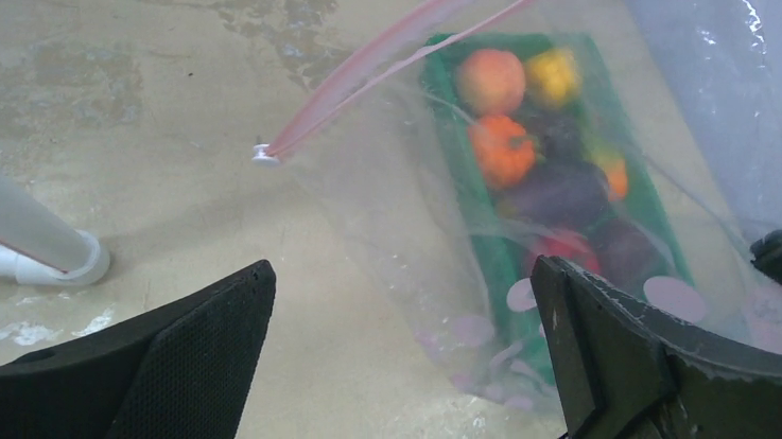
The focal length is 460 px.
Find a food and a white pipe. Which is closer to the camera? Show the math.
Food: at (503, 144), depth ≈ 49.2 cm
White pipe: at (34, 250), depth ≈ 23.5 cm
Depths: 23.5 < 49.2
Closer: white pipe
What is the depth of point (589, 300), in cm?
10.6
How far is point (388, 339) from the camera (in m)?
0.418
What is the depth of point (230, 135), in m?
0.416
